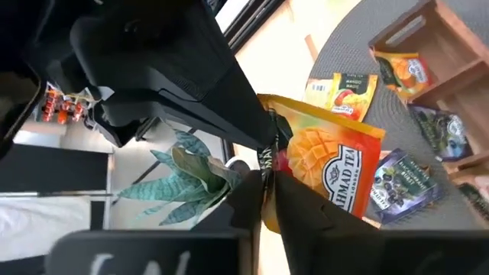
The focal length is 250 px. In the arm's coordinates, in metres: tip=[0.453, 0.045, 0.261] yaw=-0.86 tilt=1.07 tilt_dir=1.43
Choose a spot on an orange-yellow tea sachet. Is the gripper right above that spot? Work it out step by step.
Orange-yellow tea sachet: at (328, 150)
Spot straight below the gripper: (442, 211)
Gap right in the image ≈ 0.017 m, after correcting for the viewing angle (in raw pixels, the point is left of the landing spot)
Gap up in the image ≈ 0.015 m
Image right, in the arm's axes = (cos(yaw), sin(yaw)) = (cos(-0.86), sin(-0.86)) = (0.652, -0.758)
Image up, in the arm's axes = (-sin(yaw), cos(yaw)) = (0.758, 0.652)
Move = gap right × image right + gap up × image up = 0.017 × (0.652, -0.758) + 0.015 × (0.758, 0.652) = (0.022, -0.003) m
Goal = tip + move = (0.453, 0.045) + (0.022, -0.003) = (0.475, 0.042) m
Length of the move = √(0.022² + (-0.003)²) = 0.022 m
Lined up (within 0.02 m)? 0.022 ≥ 0.02, so no
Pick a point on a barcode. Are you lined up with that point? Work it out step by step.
Barcode: at (316, 87)
Spot straight below the gripper: (442, 211)
Gap right in the image ≈ -0.116 m
Gap up in the image ≈ 0.201 m
Image right, in the arm's axes = (cos(yaw), sin(yaw)) = (cos(-0.86), sin(-0.86)) = (0.652, -0.758)
Image up, in the arm's axes = (-sin(yaw), cos(yaw)) = (0.758, 0.652)
Move = gap right × image right + gap up × image up = -0.116 × (0.652, -0.758) + 0.201 × (0.758, 0.652) = (0.077, 0.219) m
Goal = tip + move = (0.453, 0.045) + (0.077, 0.219) = (0.530, 0.264) m
Length of the move = √(0.077² + 0.219²) = 0.232 m
Lined up (within 0.02 m)? 0.232 ≥ 0.02, so no
